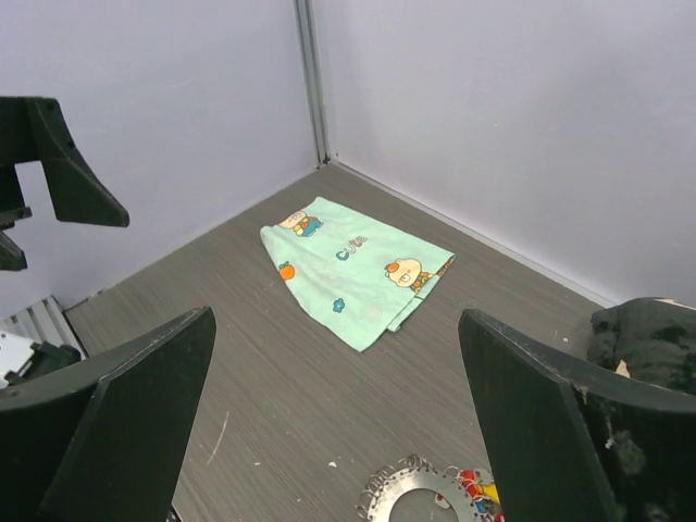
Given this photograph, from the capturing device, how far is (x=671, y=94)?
20.92 inches

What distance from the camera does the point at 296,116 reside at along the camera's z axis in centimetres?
105.9

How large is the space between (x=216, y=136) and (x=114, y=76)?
0.23 m

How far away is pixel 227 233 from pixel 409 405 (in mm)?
561

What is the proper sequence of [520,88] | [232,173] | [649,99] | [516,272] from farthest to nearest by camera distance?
1. [232,173]
2. [516,272]
3. [520,88]
4. [649,99]

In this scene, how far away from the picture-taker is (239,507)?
1.838 ft

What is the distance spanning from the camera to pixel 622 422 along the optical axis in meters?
0.06

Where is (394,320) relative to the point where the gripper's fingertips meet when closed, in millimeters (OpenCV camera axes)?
(92, 76, 592)

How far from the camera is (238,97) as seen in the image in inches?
36.42

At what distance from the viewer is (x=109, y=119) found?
76.9cm

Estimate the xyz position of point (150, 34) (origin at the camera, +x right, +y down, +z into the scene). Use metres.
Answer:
(-0.341, -0.412, 0.752)

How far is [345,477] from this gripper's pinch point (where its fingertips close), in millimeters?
502

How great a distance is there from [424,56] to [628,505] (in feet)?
2.70

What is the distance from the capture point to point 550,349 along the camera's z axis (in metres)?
0.10

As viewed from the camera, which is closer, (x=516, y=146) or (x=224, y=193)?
(x=516, y=146)

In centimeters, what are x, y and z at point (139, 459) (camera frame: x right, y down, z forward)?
(-4.6, 4.4, 9.6)

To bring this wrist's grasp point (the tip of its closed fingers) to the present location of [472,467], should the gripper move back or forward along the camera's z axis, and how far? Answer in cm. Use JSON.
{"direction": "forward", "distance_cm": 41.9}

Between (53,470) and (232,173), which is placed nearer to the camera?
(53,470)

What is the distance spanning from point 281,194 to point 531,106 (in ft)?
1.95

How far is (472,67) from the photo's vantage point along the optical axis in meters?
0.71

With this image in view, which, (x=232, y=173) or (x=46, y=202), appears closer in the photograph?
(x=46, y=202)

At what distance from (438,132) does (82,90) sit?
2.116ft

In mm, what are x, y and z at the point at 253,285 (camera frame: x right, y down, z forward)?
(-174, 39, 842)

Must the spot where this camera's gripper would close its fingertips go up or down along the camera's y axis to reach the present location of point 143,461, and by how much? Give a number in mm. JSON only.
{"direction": "down", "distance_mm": 27}

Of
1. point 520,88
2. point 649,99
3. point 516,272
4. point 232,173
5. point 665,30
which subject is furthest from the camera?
point 232,173

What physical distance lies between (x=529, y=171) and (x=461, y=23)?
0.878 feet

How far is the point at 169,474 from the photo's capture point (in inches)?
4.43
